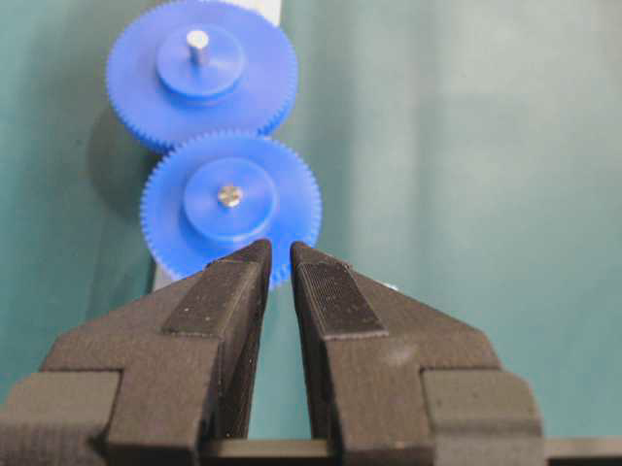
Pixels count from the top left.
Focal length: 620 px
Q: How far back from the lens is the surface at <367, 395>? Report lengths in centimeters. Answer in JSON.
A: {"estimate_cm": 8.8}
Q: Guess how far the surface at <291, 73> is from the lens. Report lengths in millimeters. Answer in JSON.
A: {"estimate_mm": 392}
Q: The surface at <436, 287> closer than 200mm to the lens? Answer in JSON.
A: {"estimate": false}
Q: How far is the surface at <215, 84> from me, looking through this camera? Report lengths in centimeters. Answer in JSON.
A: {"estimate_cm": 37.5}
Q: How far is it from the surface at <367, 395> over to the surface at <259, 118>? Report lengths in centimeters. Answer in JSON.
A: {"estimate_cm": 31.0}
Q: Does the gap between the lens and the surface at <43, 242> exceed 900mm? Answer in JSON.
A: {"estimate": false}
